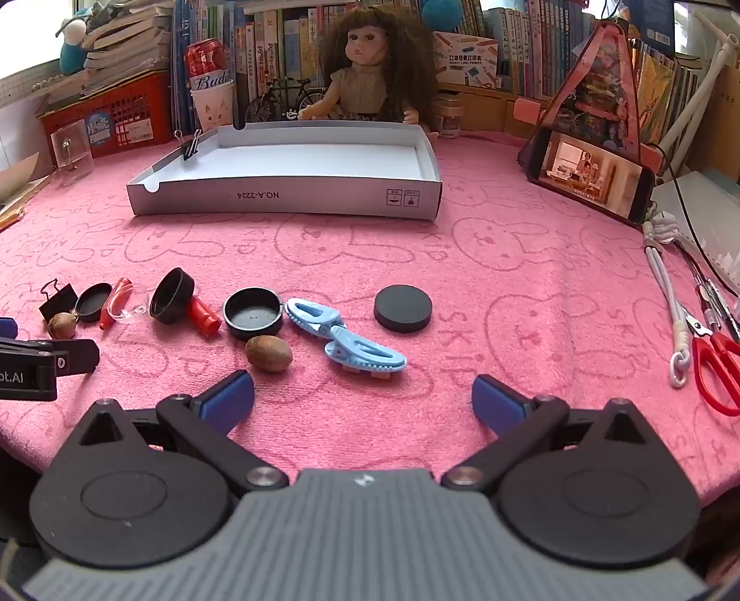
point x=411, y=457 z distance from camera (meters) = 0.132
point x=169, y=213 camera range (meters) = 0.289
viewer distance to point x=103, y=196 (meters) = 0.342
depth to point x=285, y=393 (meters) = 0.154
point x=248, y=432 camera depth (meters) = 0.137
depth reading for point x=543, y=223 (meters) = 0.298
